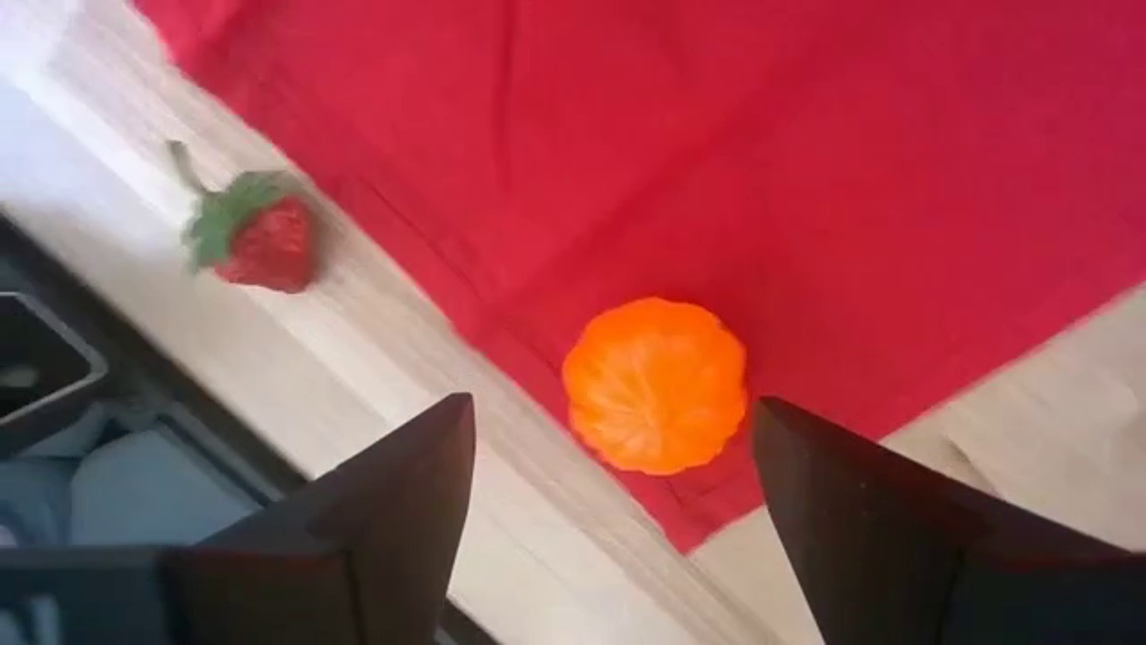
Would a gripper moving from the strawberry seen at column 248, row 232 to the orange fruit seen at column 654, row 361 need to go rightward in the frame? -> yes
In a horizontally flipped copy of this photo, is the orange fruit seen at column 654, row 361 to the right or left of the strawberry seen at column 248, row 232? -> left
